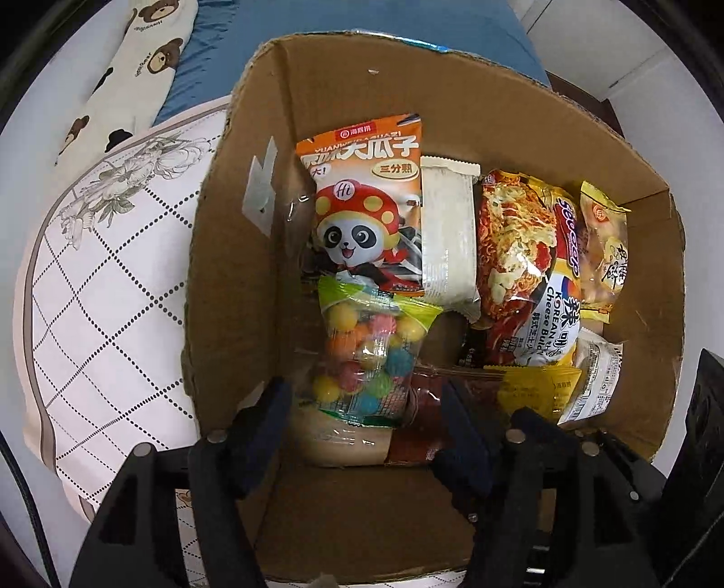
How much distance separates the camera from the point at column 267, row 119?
9.7cm.
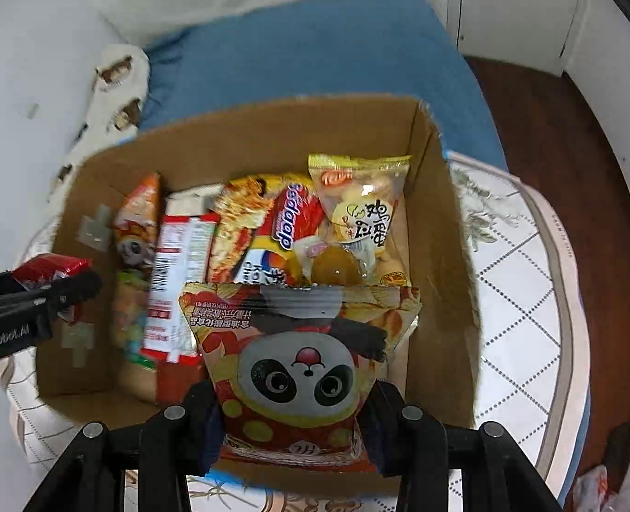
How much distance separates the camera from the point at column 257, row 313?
8.3cm.
